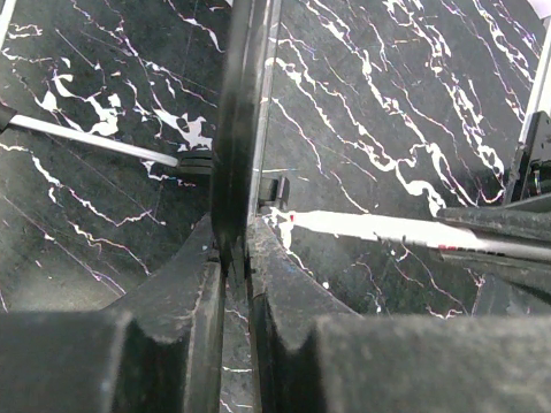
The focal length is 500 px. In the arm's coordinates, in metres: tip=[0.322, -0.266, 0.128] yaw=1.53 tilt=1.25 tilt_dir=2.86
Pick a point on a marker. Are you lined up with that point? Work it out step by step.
Marker: pixel (433, 235)
Spot straight below the gripper: (98, 258)
Error right in the picture ≈ 0.096 m
Error up in the picture ≈ 0.005 m
Picture right, in the arm's axes = (cos(yaw), sin(yaw)) = (cos(1.53), sin(1.53)) = (0.041, 0.999)
Picture up, in the arm's axes = (-sin(yaw), cos(yaw)) = (-0.999, 0.041)
Move = error right × picture right + error up × picture up = 0.096 × (0.041, 0.999) + 0.005 × (-0.999, 0.041) = (-0.001, 0.096) m
Goal = tip + move = (0.322, -0.266) + (-0.001, 0.096) = (0.321, -0.170) m
Distance to move = √((-0.001)² + 0.096²) = 0.096 m
Lined up (within 0.02 m)? 0.096 ≥ 0.02, so no
